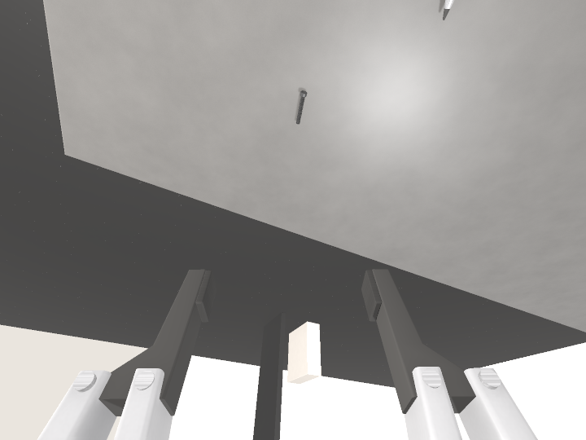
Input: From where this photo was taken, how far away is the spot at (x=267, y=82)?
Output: Approximately 30.3 cm
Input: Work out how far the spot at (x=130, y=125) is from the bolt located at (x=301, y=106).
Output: Approximately 21.5 cm
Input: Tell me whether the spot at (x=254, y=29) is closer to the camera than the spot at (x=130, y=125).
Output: Yes
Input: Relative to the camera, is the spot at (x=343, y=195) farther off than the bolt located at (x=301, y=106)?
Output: Yes
